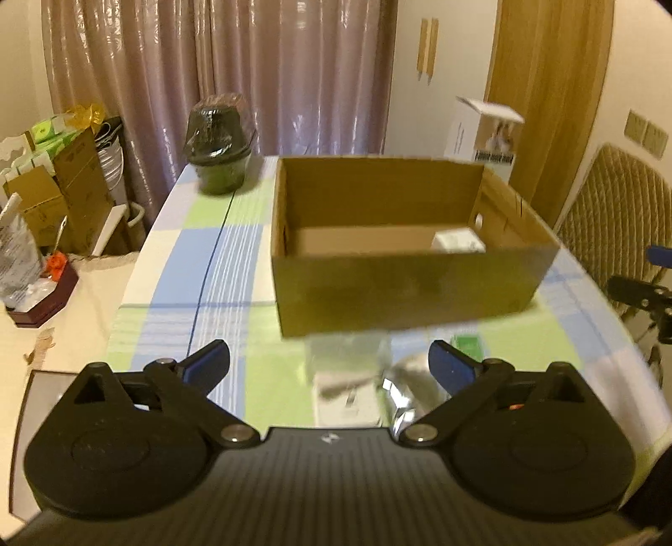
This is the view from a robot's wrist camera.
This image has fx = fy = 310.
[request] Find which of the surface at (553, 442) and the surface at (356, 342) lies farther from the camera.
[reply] The surface at (356, 342) is the farther one.
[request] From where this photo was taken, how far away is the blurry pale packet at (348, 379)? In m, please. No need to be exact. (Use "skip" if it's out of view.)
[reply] I'd estimate 0.31 m.
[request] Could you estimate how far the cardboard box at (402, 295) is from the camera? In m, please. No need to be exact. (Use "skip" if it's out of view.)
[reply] It's roughly 0.33 m from the lens.
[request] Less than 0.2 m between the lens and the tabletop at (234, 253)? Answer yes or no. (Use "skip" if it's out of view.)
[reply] No
